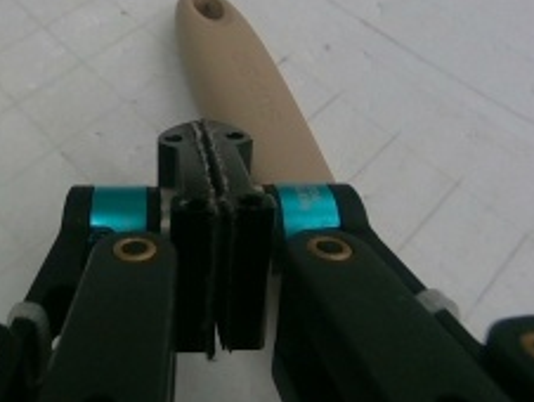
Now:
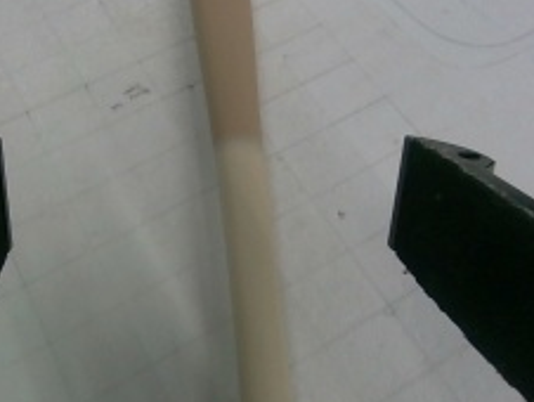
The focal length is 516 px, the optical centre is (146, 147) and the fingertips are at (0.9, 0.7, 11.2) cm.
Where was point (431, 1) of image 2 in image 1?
[510, 79]
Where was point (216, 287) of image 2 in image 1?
out of view
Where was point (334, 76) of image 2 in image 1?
[446, 217]
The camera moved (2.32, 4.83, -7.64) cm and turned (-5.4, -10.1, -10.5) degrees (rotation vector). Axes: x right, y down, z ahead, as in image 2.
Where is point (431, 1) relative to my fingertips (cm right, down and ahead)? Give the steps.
Match in image 1: (510, 79)
Lens distortion: small
Without the rotation = (510, 79) rotated by (5.4, 10.1, 10.5) degrees = (686, 103)
Disparity in x = 686 − 431 = 255 px
Pixels from centre = 686 − 146 = 540 px
Depth = (focal length × move right − pixels from centre × move ahead) / disparity = (516 × 2.32 − 540 × (-7.64)) / 255 = (1197.12 − (-4125.6)) / 255 = 5322.72 / 255 = 20.9 cm
Right of the camera ≈ 11.7 cm
Down from the camera ≈ -6.0 cm
From the fingertips = (right, down, depth) − fingertips = (11.7, -6.0, 20.9) − (0.9, 0.7, 11.2) = (10.8, -6.7, 9.7) cm
If I closed now, would that point be between the fingertips? no
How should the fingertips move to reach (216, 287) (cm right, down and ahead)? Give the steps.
Match in image 1: out of view, so can't triangulate
Depth ≈ 15.8 cm
Right of the camera = (x − centre x) × depth / focal length = (216 − 146) × 15.8 / 516 = 2.1 cm
Down from the camera = (y − centre y) × depth / focal length = (287 − 147) × 15.8 / 516 = 4.3 cm
From the fingertips = (right, down, depth) − fingertips = (2.1, 4.3, 15.8) − (0.9, 0.7, 11.2) = (1.2, 3.6, 4.6) cm
If I closed now, would that point be between the fingertips? no
